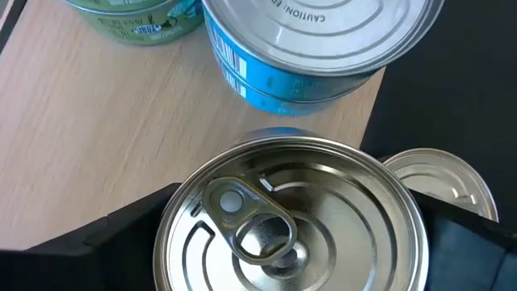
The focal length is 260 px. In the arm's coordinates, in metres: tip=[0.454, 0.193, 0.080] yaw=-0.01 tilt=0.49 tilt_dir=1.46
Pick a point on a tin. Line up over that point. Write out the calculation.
Tin: at (292, 217)
Where the gripper would land: (285, 193)
Error right in the image ≈ -0.002 m
Error up in the image ≈ -0.006 m
Image right, in the arm's axes = (cos(yaw), sin(yaw)) = (cos(-0.01), sin(-0.01)) = (1.000, -0.010)
Image up, in the arm's axes = (-sin(yaw), cos(yaw)) = (0.010, 1.000)
Move = error right × image right + error up × image up = -0.002 × (1.000, -0.010) + (-0.006) × (0.010, 1.000) = (-0.002, -0.006) m
Goal = tip + move = (0.454, 0.193) + (-0.002, -0.006) = (0.452, 0.187) m
Length of the move = √((-0.002)² + (-0.006)²) = 0.006 m
Lined up before the move (within 0.02 m)? 0.006 < 0.02, so yes
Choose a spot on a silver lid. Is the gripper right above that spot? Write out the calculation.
Silver lid: at (433, 172)
Where the gripper would land: (285, 193)
Error right in the image ≈ 0.091 m
Error up in the image ≈ 0.010 m
Image right, in the arm's axes = (cos(yaw), sin(yaw)) = (cos(-0.01), sin(-0.01)) = (1.000, -0.010)
Image up, in the arm's axes = (-sin(yaw), cos(yaw)) = (0.010, 1.000)
Move = error right × image right + error up × image up = 0.091 × (1.000, -0.010) + 0.010 × (0.010, 1.000) = (0.091, 0.009) m
Goal = tip + move = (0.454, 0.193) + (0.091, 0.009) = (0.545, 0.202) m
Length of the move = √(0.091² + 0.009²) = 0.091 m
Lined up (within 0.02 m)? 0.091 ≥ 0.02, so no
